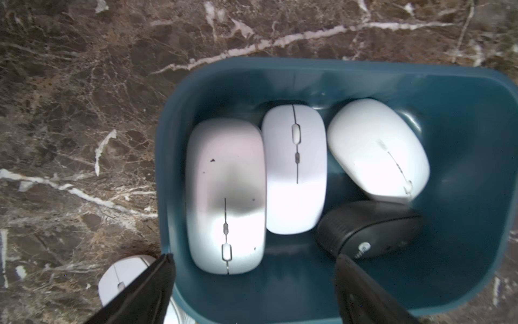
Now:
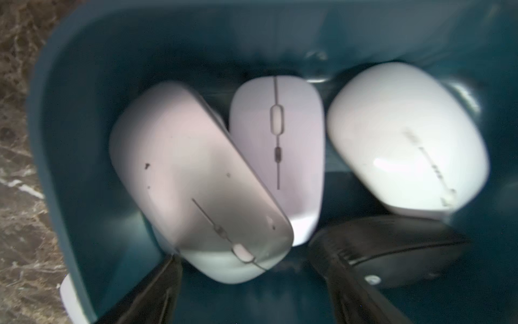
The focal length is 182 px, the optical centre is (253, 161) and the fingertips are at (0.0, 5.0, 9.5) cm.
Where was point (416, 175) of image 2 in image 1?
[386, 171]
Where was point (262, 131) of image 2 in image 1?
[286, 141]
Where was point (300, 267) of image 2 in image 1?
[308, 251]
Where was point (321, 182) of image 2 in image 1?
[325, 178]
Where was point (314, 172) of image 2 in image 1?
[320, 171]
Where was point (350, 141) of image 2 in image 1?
[343, 148]
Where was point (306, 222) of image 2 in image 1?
[315, 210]
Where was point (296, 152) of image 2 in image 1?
[309, 157]
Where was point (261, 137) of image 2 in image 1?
[286, 145]
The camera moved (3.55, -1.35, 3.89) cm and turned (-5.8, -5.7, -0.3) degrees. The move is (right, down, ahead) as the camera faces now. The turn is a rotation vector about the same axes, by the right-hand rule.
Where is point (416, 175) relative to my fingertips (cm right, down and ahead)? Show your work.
Match in image 1: (386, 171)
Lens distortion: small
Corrected for the turn = (386, 171) rotated by (5.8, 5.7, 0.3) degrees = (416, 153)
Disparity in y = 153 - 175 = -22 px
Pixels from centre = 153 - 161 = -8 px
Depth = (focal length · move down - pixels from centre · move ahead) / disparity = (182 · (-1.35) - (-8) · 3.89) / (-22) = (-245.7 - (-31.12)) / (-22) = -214.58 / (-22) = 9.8 cm
Right of the camera = (x - centre x) · depth / focal length = (416 - 253) · 9.8 / 182 = 8.8 cm
Down from the camera = (y - centre y) · depth / focal length = (175 - 161) · 9.8 / 182 = 0.8 cm
Offset = (right, down, depth) - fingertips = (8.8, 0.8, 9.8) - (0.0, 5.0, 9.5) = (8.8, -4.2, 0.3) cm
If I closed now, would that point be between the fingertips? no
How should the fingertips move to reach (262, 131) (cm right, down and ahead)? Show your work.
Match in image 1: (286, 141)
Lens distortion: small
Corrected for the turn = (286, 141) rotated by (5.8, 5.7, 0.3) degrees = (306, 122)
Disparity in x = 306 - 262 = 44 px
Pixels from centre = 306 - 253 = 53 px
Depth = (focal length · move right - pixels from centre · move ahead) / disparity = (182 · 3.55 - 53 · 3.89) / 44 = (646.1 - 206.17) / 44 = 439.93 / 44 = 10.0 cm
Right of the camera = (x - centre x) · depth / focal length = (262 - 253) · 10.0 / 182 = 0.5 cm
Down from the camera = (y - centre y) · depth / focal length = (131 - 161) · 10.0 / 182 = -1.6 cm
Offset = (right, down, depth) - fingertips = (0.5, -1.6, 10.0) - (0.0, 5.0, 9.5) = (0.5, -6.6, 0.5) cm
If I closed now, would that point be between the fingertips? no
